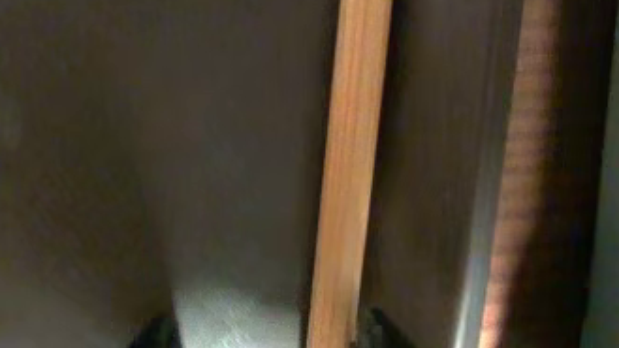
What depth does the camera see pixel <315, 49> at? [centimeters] 9.0
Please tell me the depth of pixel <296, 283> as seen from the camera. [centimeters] 10.3
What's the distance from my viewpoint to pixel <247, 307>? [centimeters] 10.1
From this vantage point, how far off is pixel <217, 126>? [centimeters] 9.1
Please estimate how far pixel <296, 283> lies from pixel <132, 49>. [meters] 0.046
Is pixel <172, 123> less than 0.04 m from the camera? No
